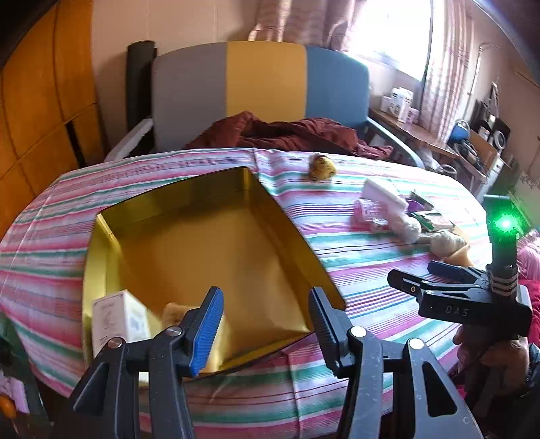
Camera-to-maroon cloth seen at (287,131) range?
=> 597 mm.
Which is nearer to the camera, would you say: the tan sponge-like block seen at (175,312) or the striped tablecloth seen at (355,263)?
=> The tan sponge-like block.
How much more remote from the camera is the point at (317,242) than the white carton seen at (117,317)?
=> 149 mm.
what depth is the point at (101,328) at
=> 146 mm.
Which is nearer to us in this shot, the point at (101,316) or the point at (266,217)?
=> The point at (101,316).
